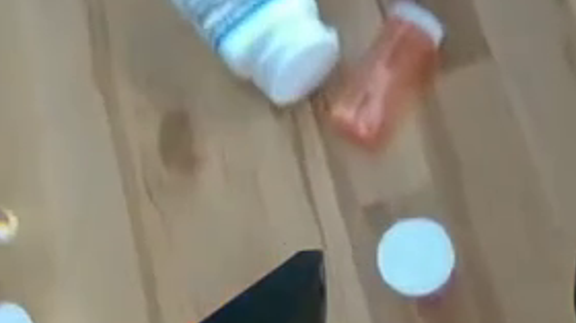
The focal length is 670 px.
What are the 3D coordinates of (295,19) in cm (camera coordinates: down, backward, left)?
(-6.1, -28.9, -0.4)

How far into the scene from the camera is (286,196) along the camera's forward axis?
307mm

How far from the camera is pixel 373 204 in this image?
0.296m

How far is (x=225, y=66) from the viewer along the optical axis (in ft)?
1.092

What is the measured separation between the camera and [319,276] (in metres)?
0.096

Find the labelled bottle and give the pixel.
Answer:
[247,7]

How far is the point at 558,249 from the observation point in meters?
0.270

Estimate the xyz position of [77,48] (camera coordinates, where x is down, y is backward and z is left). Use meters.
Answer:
(-0.057, -0.356, 0.104)

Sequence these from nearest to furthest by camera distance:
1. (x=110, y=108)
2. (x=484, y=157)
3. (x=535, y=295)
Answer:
(x=535, y=295) → (x=484, y=157) → (x=110, y=108)

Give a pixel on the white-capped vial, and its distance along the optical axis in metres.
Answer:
(416, 254), 0.225 metres

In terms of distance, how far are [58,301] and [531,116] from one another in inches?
9.01

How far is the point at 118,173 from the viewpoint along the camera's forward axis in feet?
1.084

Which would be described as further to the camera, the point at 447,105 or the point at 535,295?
the point at 447,105

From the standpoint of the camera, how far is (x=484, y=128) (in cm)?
29.2

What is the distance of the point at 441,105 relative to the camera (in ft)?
0.985

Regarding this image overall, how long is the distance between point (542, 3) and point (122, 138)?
0.690 ft

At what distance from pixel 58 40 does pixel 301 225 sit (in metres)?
0.161

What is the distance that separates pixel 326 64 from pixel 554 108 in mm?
106
